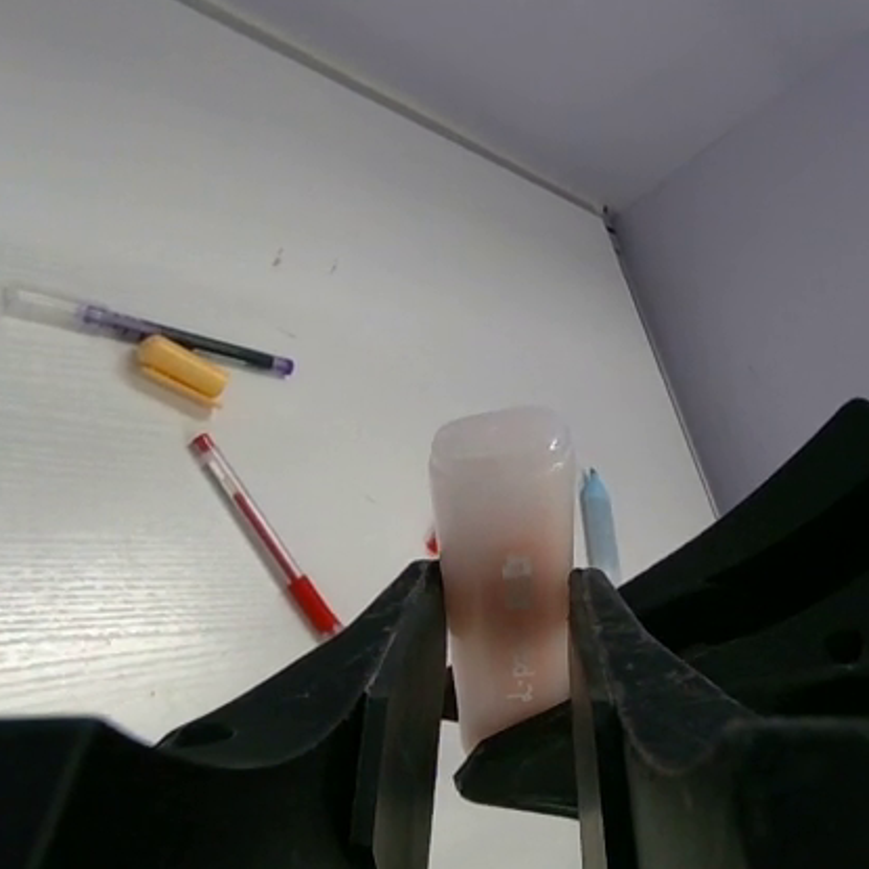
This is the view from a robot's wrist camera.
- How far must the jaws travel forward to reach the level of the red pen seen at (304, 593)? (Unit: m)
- 0.131 m
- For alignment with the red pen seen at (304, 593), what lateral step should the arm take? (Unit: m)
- left 0.108 m
